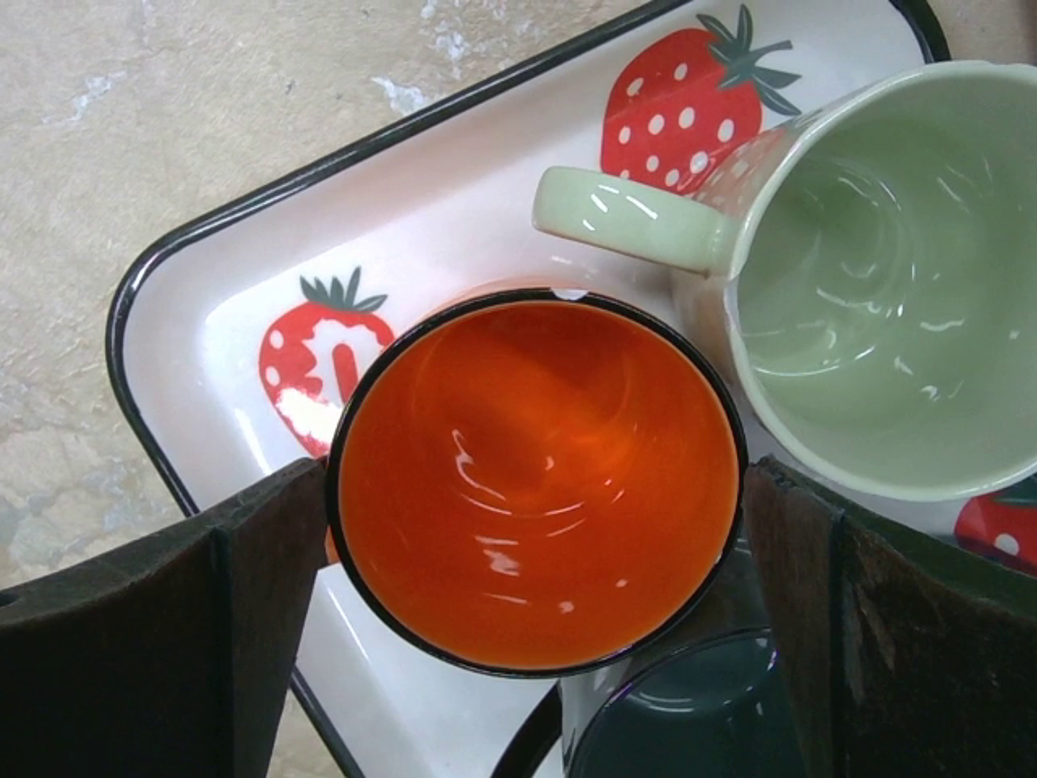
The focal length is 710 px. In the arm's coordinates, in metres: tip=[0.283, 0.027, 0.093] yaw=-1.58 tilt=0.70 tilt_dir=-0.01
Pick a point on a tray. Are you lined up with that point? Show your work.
Tray: at (298, 276)
Spot straight below the gripper: (537, 416)
Gap right in the image ≈ -0.074 m
Gap up in the image ≈ 0.040 m
Image right, in the arm's axes = (cos(yaw), sin(yaw)) = (cos(-1.58), sin(-1.58)) = (-0.009, -1.000)
Image up, in the arm's axes = (-sin(yaw), cos(yaw)) = (1.000, -0.009)
Move = gap right * image right + gap up * image up = -0.074 * (-0.009, -1.000) + 0.040 * (1.000, -0.009) = (0.041, 0.074) m
Target = tip + move = (0.283, 0.027) + (0.041, 0.074) = (0.324, 0.101) m
Distance to move = sqrt(0.041^2 + 0.074^2) = 0.085 m
Lined up (within 0.02 m)? 0.085 >= 0.02, so no
